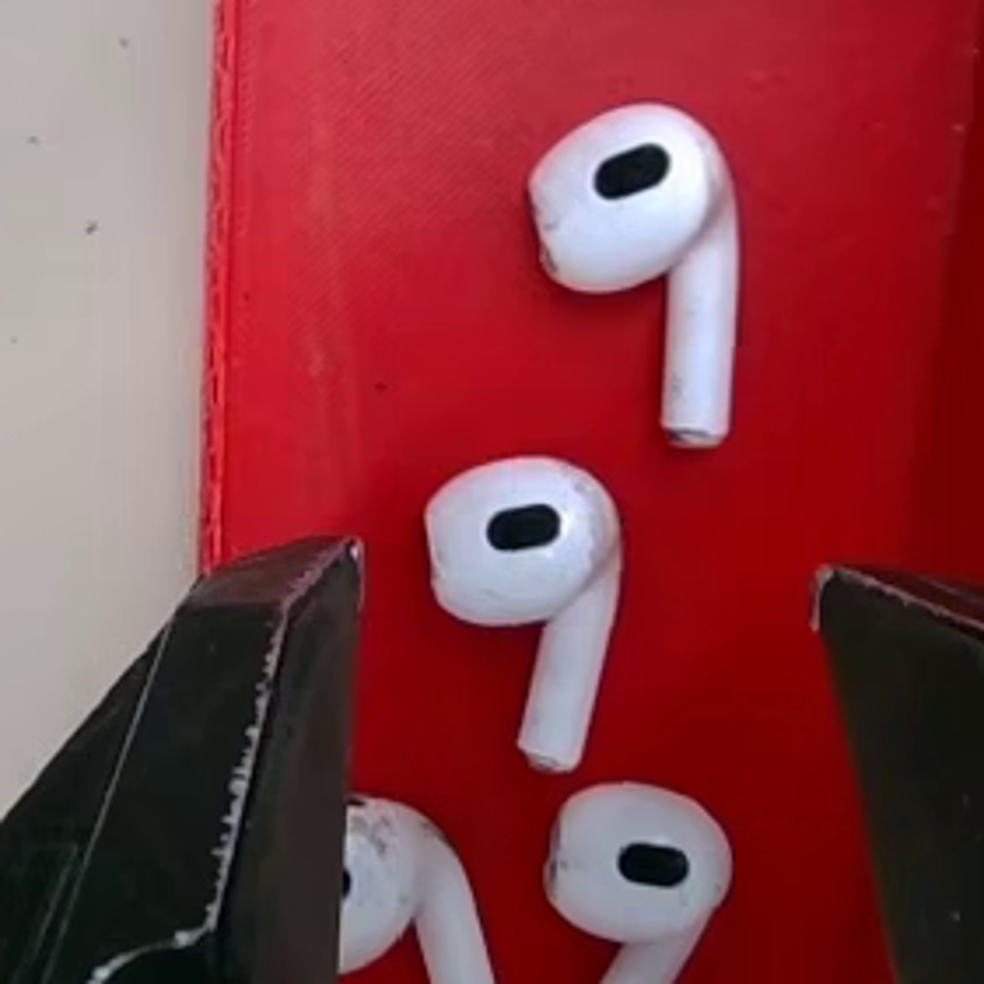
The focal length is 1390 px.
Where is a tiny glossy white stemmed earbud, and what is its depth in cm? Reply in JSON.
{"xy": [639, 856], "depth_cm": 12.9}
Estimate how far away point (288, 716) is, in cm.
7.3
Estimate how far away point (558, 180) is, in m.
0.12
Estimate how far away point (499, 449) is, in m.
0.13
